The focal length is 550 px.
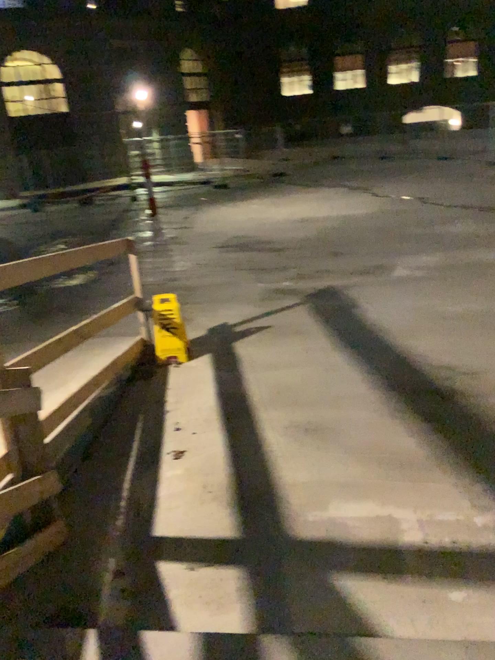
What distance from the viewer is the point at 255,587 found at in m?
2.61

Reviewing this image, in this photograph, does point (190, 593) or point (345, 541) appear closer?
point (190, 593)

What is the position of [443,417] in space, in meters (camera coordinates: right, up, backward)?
(1.36, -0.65, -3.77)

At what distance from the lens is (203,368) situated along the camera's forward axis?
192 inches

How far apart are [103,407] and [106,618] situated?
195 cm

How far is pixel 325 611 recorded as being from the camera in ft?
7.91

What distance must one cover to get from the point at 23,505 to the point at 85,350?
2381mm

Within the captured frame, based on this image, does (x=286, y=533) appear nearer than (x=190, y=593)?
No

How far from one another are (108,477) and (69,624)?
1149 mm

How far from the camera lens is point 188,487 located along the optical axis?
3.39m

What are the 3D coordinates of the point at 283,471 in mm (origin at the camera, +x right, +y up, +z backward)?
(233, -934, -3428)

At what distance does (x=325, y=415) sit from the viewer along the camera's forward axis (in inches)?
157

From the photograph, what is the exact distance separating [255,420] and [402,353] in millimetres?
1543

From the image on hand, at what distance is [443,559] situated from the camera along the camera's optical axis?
8.71 ft

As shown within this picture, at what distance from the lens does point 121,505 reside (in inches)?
129

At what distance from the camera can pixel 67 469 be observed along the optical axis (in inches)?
142

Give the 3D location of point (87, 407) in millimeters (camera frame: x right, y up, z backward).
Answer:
(-1155, -616, -3980)

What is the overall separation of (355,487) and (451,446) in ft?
2.40

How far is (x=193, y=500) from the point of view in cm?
327

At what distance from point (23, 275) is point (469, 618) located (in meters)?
2.97
